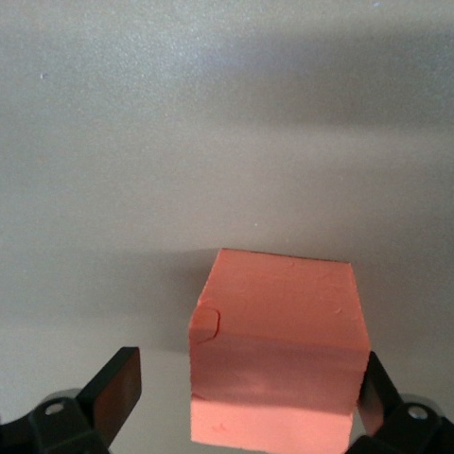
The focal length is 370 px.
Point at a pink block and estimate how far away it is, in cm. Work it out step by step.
Location: (280, 342)
Opposite edges: (189, 344), (366, 364)
Size in pixels = √((366 − 189)² + (364 − 344)²) = 178 px
Real size ≈ 6.0 cm
Depth = focal length × real size / size in pixels = 370 × 6.0 / 178 = 12.5 cm
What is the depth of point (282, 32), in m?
0.136
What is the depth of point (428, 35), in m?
0.133
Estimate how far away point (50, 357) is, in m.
0.215
